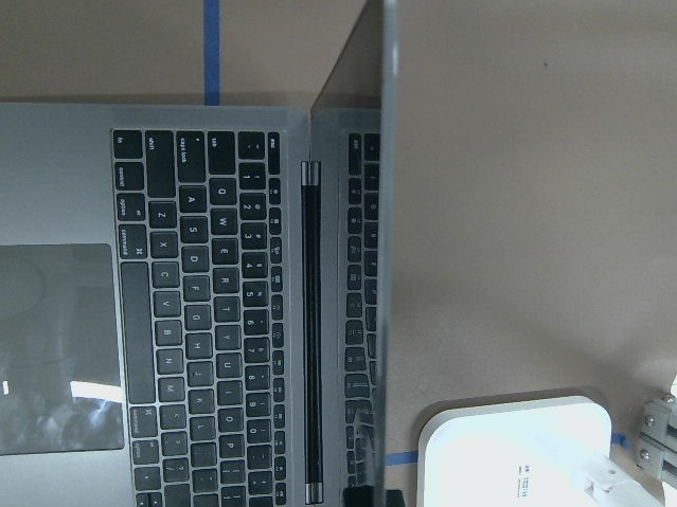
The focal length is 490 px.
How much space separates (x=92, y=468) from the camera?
327 mm

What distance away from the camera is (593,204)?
0.391m

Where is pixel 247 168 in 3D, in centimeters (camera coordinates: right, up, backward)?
(-6.0, 5.6, -32.5)

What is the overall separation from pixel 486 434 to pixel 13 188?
14.44 inches

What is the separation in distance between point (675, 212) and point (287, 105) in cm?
33.2

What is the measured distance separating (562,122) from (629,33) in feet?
0.292

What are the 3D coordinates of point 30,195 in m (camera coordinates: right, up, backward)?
(-0.188, 0.036, -0.299)

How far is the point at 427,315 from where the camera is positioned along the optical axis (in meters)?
0.371

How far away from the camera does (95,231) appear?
1.015 feet

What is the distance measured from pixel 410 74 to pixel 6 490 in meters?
0.388

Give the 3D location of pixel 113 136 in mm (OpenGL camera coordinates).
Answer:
(-139, 73, -305)

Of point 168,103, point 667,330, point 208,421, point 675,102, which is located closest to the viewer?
point 168,103

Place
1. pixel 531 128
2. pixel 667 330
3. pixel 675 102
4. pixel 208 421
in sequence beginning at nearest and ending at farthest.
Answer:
pixel 208 421 → pixel 531 128 → pixel 675 102 → pixel 667 330

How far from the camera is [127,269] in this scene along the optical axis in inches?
12.42

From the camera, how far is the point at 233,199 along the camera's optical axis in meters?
0.325

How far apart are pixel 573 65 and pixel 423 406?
285 mm

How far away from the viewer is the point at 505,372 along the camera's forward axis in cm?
39.2

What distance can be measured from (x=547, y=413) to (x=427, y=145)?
230mm

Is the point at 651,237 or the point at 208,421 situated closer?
the point at 208,421

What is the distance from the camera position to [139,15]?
30.5cm

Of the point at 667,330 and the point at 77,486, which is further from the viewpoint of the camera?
the point at 667,330

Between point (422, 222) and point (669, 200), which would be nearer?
point (422, 222)

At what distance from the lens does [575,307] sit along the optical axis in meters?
0.399
